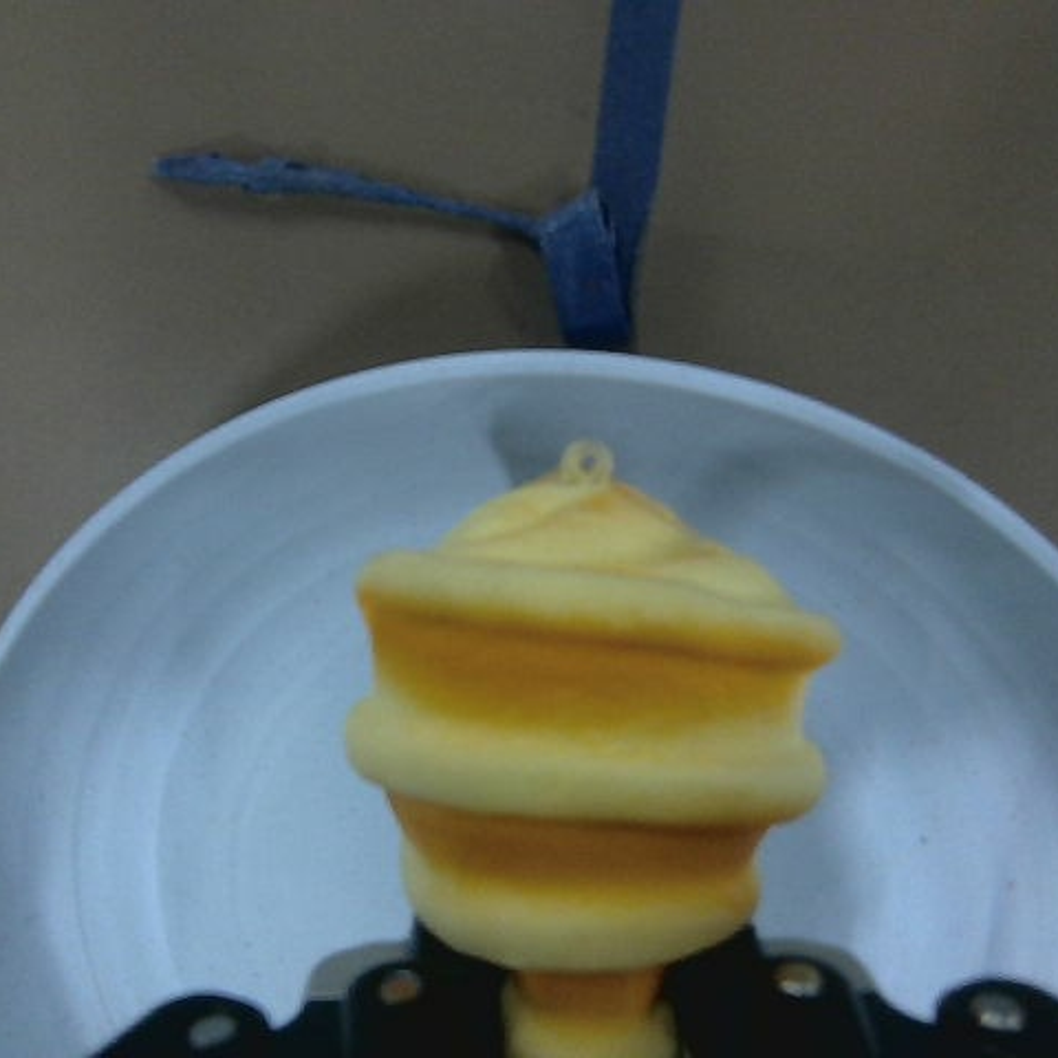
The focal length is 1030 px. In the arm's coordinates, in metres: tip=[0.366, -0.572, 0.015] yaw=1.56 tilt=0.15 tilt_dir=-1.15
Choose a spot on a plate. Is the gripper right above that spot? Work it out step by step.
Plate: pixel (157, 832)
Where the gripper would land: (575, 837)
Error right in the image ≈ -0.075 m
Error up in the image ≈ 0.000 m
Image right, in the arm's axes = (cos(yaw), sin(yaw)) = (cos(1.56), sin(1.56)) = (0.011, 1.000)
Image up, in the arm's axes = (-sin(yaw), cos(yaw)) = (-1.000, 0.011)
Move = error right · image right + error up · image up = -0.075 · (0.011, 1.000) + 0.000 · (-1.000, 0.011) = (-0.001, -0.075) m
New position = tip + move = (0.366, -0.572) + (-0.001, -0.075) = (0.365, -0.647) m
Length of the move = √((-0.001)² + (-0.075)²) = 0.075 m
Lined up (within 0.02 m)? 0.075 ≥ 0.02, so no
